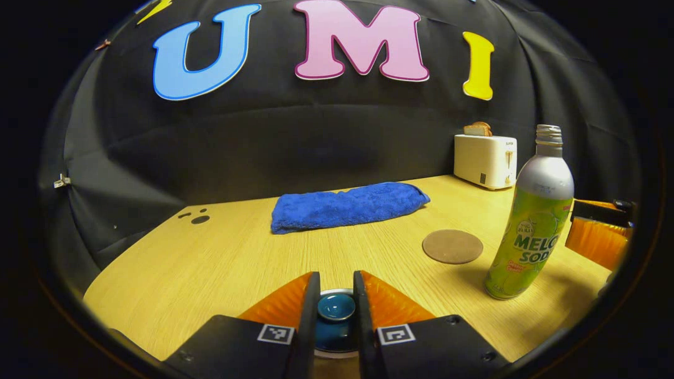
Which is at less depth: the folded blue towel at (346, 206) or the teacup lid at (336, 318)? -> teacup lid
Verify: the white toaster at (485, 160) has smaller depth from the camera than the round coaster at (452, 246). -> No
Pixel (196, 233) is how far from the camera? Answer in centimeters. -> 35.4
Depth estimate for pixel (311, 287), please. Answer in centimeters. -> 11.4
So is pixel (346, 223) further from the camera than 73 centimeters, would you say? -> No
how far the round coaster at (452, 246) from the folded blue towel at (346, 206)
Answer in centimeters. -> 22.6
